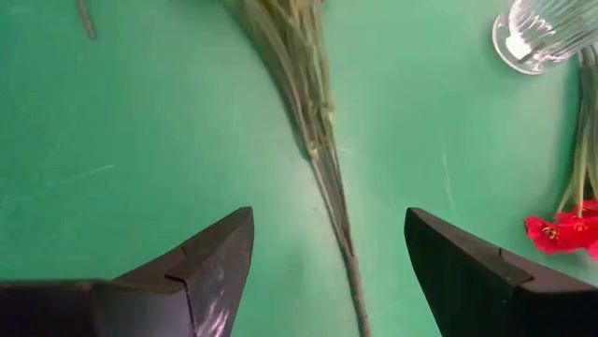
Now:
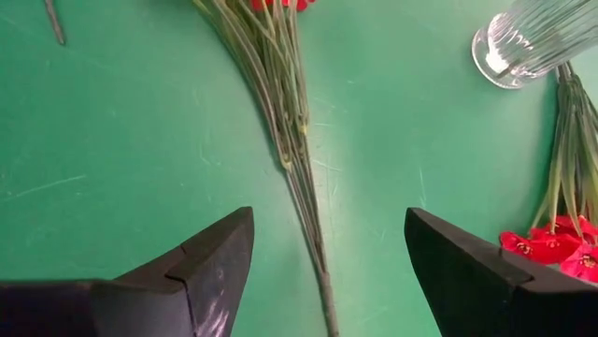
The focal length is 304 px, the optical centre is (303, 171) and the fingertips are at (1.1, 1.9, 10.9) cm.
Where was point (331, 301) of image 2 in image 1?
[359, 286]
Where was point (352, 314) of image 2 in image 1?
[382, 297]
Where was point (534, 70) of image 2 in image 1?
[558, 54]
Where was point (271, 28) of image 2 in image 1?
[295, 16]
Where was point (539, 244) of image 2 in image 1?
[566, 228]
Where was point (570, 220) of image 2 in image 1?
[596, 204]
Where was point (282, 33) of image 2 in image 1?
[306, 21]
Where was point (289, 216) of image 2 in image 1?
[315, 203]
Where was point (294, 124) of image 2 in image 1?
[319, 112]
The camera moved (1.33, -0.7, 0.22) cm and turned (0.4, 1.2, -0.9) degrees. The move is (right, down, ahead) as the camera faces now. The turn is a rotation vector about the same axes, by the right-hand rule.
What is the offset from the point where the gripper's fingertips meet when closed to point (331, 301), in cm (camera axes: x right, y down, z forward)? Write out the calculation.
Same point in image 1: (359, 286)
Lens distortion: small
With the camera's turn undone = (359, 286) rotated by (-0.4, -1.2, 0.9) degrees = (351, 289)
Disparity in x = 351 - 331 = 20 px
Pixels from centre = 351 - 303 = 48 px
Depth = (focal length * move right - pixels from centre * move ahead) / disparity = (304 * 1.33 - 48 * 0.22) / 20 = (404.32 - 10.56) / 20 = 393.76 / 20 = 19.7 cm
Right of the camera = (x - centre x) * depth / focal length = (331 - 303) * 19.7 / 304 = 1.8 cm
Down from the camera = (y - centre y) * depth / focal length = (301 - 171) * 19.7 / 304 = 8.4 cm
From the fingertips = (right, down, depth) - fingertips = (1.8, 8.4, 19.7) - (1.1, 1.9, 10.9) = (0.7, 6.5, 8.8) cm
If I closed now, would that point be between the fingertips? no
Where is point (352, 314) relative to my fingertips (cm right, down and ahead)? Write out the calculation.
Same point in image 1: (382, 297)
Lens distortion: small
With the camera's turn undone = (382, 297) rotated by (-0.4, -1.2, 0.9) degrees = (373, 300)
Disparity in x = 373 - 352 = 21 px
Pixels from centre = 373 - 303 = 70 px
Depth = (focal length * move right - pixels from centre * move ahead) / disparity = (304 * 1.33 - 70 * 0.22) / 21 = (404.32 - 15.4) / 21 = 388.92 / 21 = 18.5 cm
Right of the camera = (x - centre x) * depth / focal length = (352 - 303) * 18.5 / 304 = 3.0 cm
Down from the camera = (y - centre y) * depth / focal length = (314 - 171) * 18.5 / 304 = 8.7 cm
From the fingertips = (right, down, depth) - fingertips = (3.0, 8.7, 18.5) - (1.1, 1.9, 10.9) = (1.9, 6.8, 7.6) cm
If I closed now, would that point be between the fingertips? no
